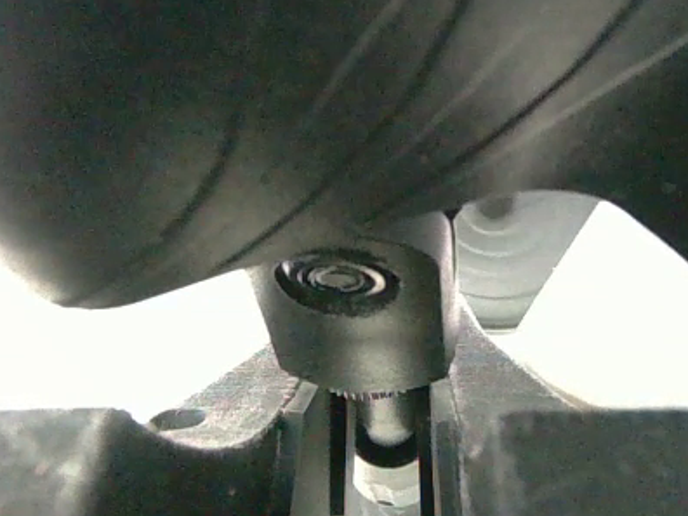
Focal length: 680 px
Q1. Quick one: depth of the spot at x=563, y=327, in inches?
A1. I'd say 11.7 in.

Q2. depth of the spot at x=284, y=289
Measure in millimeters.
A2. The spot at x=284, y=289 sits about 72 mm away.

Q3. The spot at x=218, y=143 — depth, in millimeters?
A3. That's 48 mm.

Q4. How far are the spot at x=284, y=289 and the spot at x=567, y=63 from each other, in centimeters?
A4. Best guess: 3.7 cm.

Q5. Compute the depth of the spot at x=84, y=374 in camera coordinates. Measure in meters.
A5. It's roughly 0.314 m from the lens.

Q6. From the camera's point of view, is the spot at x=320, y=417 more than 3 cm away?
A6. yes

